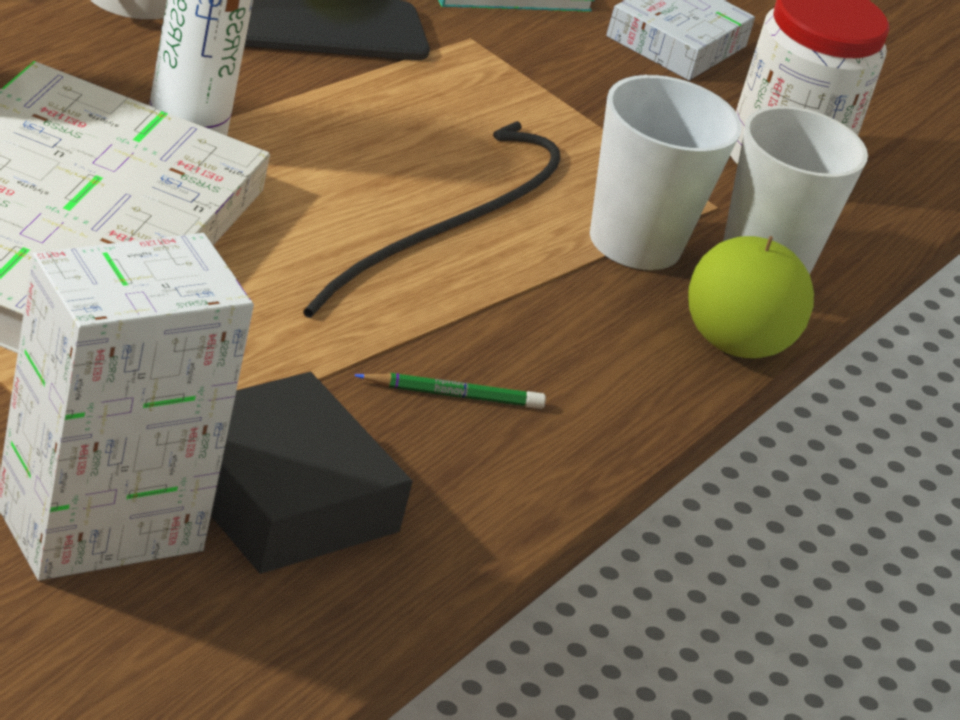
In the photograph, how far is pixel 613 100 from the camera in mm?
1759

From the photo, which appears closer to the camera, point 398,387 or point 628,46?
point 398,387

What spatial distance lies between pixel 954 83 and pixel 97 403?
3.086ft

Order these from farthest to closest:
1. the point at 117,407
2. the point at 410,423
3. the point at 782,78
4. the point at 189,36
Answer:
1. the point at 782,78
2. the point at 189,36
3. the point at 410,423
4. the point at 117,407

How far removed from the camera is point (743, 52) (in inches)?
80.97

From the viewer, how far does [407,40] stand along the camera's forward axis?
1941mm

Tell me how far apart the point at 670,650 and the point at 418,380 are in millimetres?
900

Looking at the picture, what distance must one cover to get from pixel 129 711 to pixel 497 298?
45.6 cm

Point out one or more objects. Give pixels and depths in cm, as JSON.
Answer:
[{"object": "box", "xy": [121, 402], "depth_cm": 137.3}, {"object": "cup", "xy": [793, 178], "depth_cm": 171.7}]

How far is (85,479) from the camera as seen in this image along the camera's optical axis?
139.5 centimetres

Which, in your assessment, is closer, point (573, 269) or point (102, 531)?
point (102, 531)

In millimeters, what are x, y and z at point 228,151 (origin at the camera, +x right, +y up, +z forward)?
(-160, 132, 1736)

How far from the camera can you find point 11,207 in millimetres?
1635

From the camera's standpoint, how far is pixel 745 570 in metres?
2.577

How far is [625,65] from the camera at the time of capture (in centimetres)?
200.1

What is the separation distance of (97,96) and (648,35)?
453mm

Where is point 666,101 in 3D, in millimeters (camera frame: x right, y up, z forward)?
(122, 169, 1790)

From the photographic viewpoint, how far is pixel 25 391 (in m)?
1.404
